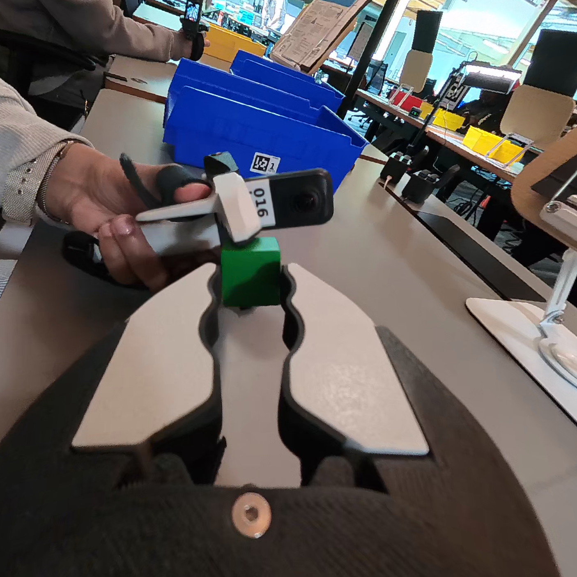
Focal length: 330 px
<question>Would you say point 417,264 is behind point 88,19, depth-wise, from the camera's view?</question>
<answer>no</answer>
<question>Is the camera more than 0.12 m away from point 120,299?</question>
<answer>yes</answer>
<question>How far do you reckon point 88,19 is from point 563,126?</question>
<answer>2.015 m</answer>
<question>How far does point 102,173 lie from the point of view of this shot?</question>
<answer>0.220 m</answer>
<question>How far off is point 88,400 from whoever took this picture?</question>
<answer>0.068 m</answer>
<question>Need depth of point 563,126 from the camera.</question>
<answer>1.710 m</answer>
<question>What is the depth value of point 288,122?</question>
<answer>0.457 m</answer>
